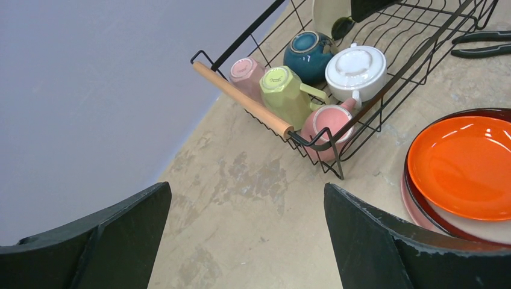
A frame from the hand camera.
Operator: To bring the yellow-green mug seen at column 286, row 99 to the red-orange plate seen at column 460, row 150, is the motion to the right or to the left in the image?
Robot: right
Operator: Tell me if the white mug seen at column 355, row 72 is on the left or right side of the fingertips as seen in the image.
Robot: right
